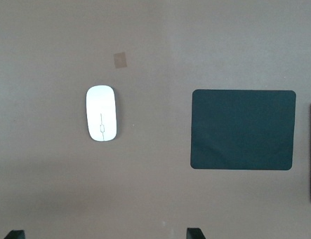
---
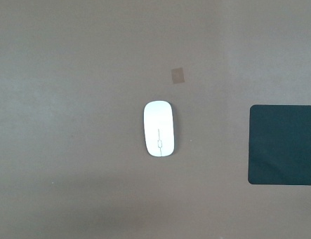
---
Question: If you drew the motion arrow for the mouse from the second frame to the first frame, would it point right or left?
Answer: Left

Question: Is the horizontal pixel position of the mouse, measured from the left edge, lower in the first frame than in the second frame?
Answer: Yes

